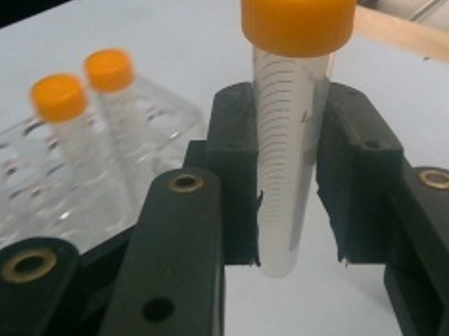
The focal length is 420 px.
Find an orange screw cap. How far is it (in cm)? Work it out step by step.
Position in the image: (58, 95)
Edge pixels: (37, 107), (81, 89)
Size in the image = √((81 − 37)² + (107 − 89)²) = 48 px
Real size ≈ 1.8 cm
Depth = focal length × real size ÷ size in the image = 420 × 1.8 ÷ 48 = 15.8 cm
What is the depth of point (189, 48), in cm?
42.8
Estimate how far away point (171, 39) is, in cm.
44.2
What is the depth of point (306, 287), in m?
0.232
